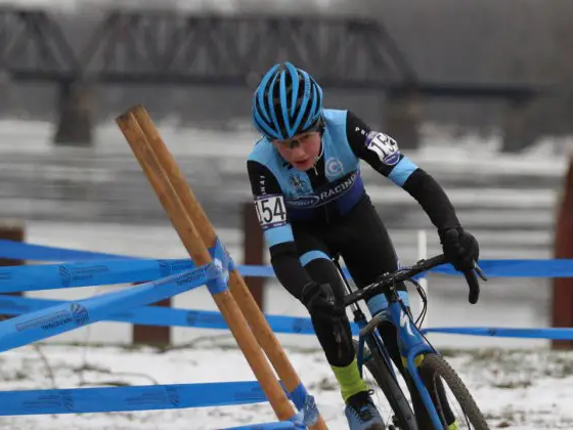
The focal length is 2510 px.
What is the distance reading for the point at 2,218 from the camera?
168ft

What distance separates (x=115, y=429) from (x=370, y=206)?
9.89 ft

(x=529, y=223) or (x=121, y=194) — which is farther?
(x=121, y=194)

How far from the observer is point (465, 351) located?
17970 millimetres

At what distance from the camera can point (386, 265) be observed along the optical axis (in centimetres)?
1040

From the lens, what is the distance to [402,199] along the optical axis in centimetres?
6823

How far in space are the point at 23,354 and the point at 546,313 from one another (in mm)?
9720

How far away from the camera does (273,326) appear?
13656mm

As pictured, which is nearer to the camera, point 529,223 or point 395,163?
point 395,163

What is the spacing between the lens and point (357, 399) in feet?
33.7

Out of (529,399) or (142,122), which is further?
(529,399)

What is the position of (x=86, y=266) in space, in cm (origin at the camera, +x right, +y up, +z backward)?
(-77, -20, -966)

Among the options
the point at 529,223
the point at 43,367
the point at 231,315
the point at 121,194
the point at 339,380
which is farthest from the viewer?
the point at 121,194

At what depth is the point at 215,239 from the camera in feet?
29.9

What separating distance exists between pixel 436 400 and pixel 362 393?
3.52 feet

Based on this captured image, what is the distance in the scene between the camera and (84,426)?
43.7 ft

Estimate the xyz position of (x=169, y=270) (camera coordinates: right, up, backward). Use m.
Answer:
(-0.47, -0.23, -10.14)

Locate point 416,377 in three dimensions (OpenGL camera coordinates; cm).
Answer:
(48, -60, -930)

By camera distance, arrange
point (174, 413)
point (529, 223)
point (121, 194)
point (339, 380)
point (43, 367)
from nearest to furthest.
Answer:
point (339, 380) < point (174, 413) < point (43, 367) < point (529, 223) < point (121, 194)

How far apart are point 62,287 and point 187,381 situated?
5.98 metres

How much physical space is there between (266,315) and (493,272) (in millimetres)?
1477

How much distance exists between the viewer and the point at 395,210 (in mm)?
59161

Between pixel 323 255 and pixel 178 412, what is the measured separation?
3.70 meters
